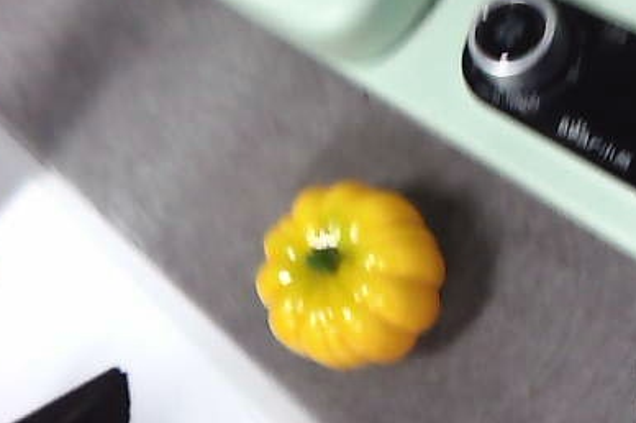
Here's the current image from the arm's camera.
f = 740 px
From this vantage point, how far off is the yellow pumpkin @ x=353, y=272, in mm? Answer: 301 mm
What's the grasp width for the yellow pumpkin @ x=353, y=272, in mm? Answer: 77 mm
